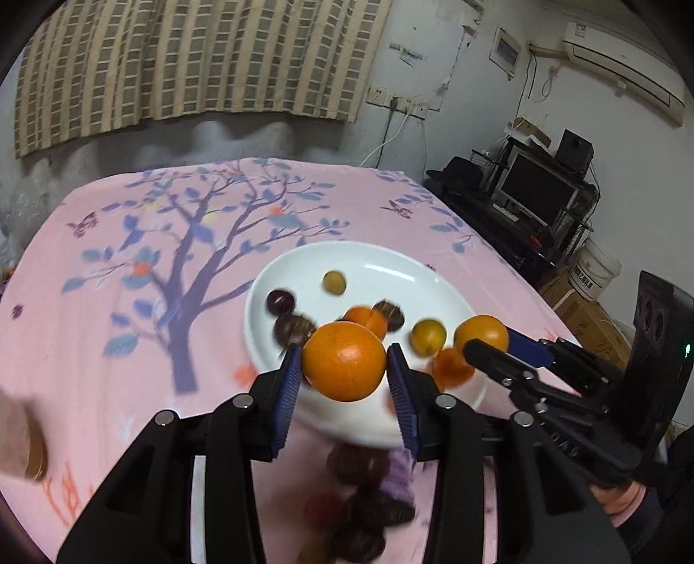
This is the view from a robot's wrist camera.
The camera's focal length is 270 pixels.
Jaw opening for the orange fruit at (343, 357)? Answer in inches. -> 1.5 inches
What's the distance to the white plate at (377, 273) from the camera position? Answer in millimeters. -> 348 millimeters
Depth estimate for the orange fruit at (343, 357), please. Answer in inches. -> 4.3 inches
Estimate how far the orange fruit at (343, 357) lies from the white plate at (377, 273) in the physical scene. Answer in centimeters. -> 24.8 centimeters
